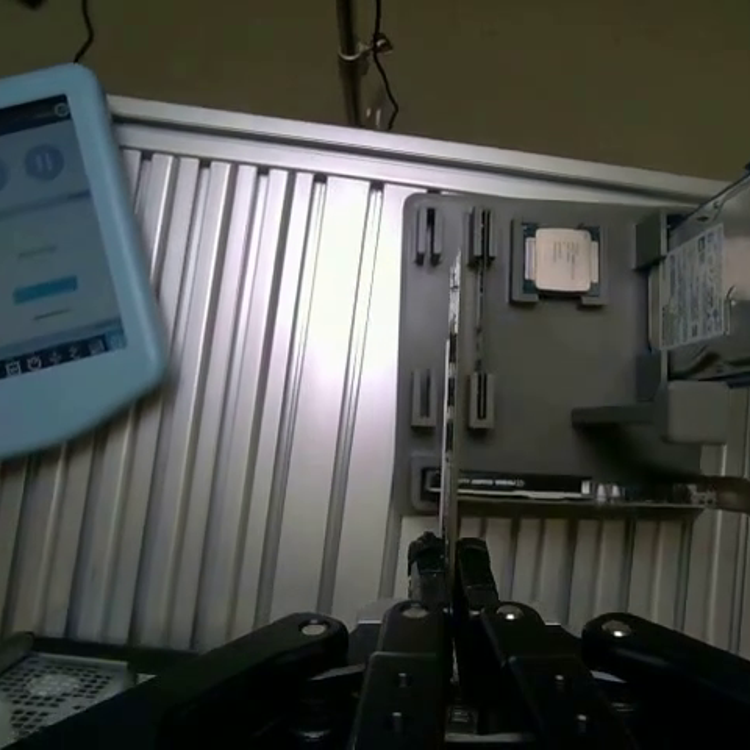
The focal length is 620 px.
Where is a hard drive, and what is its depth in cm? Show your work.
Pixel: (739, 288)
Endpoints: (740, 181), (743, 378)
Apparent size = sqrt((743 - 740)**2 + (378 - 181)**2) = 197 px
Physical size ~ 10.0 cm
Distance = focal length * physical size / apparent size = 620 * 10.0 / 197 = 31.5 cm
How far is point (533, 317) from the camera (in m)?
0.406
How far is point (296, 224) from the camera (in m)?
0.411
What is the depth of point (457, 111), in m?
1.312
